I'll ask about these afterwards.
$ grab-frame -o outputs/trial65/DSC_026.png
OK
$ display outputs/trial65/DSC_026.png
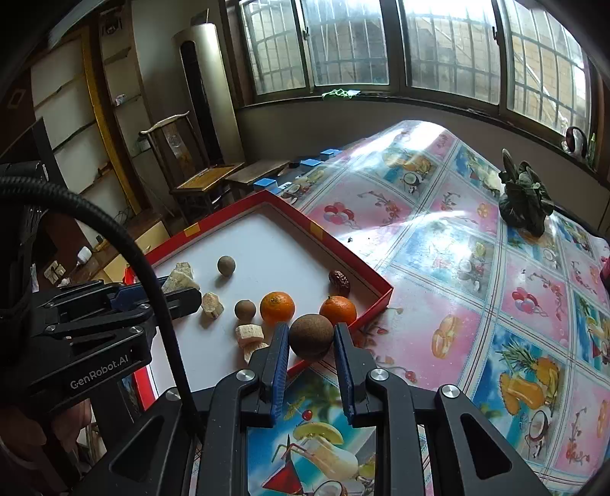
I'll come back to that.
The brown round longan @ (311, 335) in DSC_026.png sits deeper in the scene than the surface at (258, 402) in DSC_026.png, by 0.04 m.
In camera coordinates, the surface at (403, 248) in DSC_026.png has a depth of 0.29 m.
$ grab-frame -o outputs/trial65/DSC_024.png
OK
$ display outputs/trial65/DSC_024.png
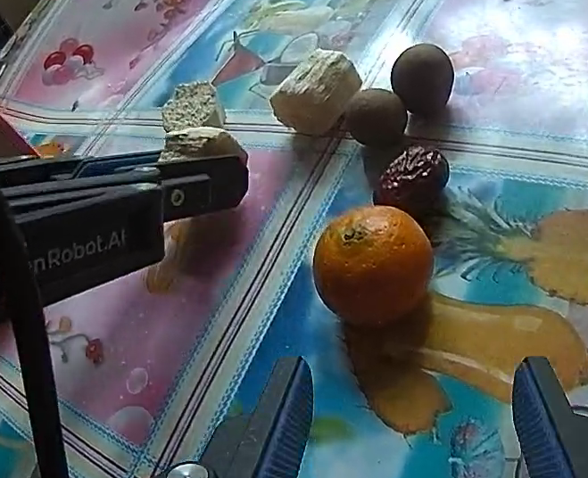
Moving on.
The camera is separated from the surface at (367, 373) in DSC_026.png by 0.08 m.
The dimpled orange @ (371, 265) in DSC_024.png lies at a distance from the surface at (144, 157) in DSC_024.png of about 0.10 m.
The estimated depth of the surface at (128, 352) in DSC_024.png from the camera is 0.19 m.
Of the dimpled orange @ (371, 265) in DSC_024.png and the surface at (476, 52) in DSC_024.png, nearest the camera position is the dimpled orange @ (371, 265) in DSC_024.png.
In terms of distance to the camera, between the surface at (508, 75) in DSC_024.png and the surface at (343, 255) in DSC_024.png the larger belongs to the surface at (508, 75) in DSC_024.png.
